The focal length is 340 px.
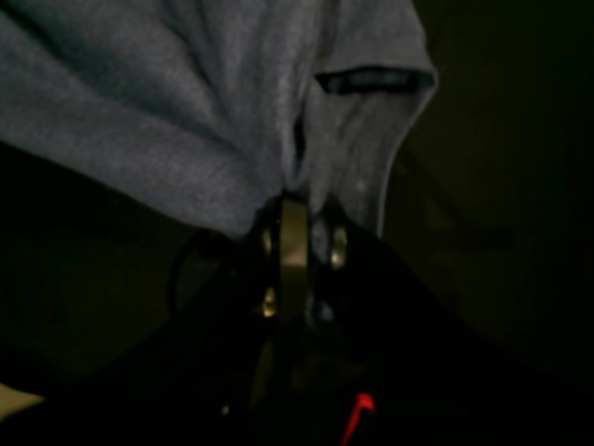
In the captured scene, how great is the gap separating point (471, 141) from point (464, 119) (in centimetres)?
1.4

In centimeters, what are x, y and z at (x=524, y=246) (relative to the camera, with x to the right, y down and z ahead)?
(15.5, 1.6, 22.5)

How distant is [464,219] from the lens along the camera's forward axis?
22.0cm

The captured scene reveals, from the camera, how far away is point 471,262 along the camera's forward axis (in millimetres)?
224

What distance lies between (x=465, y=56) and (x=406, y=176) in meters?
0.083

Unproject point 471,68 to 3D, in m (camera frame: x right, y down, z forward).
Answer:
(0.110, -0.097, 0.209)

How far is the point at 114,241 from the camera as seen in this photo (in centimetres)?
20.4

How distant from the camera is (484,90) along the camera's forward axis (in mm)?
211

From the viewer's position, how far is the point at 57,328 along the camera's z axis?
0.685ft

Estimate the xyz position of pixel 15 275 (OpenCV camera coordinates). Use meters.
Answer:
(-0.165, 0.031, 0.204)

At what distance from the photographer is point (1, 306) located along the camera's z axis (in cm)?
20.5

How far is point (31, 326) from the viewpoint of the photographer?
0.681 ft

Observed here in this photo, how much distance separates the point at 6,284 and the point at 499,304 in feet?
1.025

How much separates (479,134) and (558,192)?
7.1 cm

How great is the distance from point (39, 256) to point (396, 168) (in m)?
0.221

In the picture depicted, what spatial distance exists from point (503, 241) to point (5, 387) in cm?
32.9

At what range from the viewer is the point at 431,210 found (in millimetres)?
217

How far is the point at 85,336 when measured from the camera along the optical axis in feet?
0.690
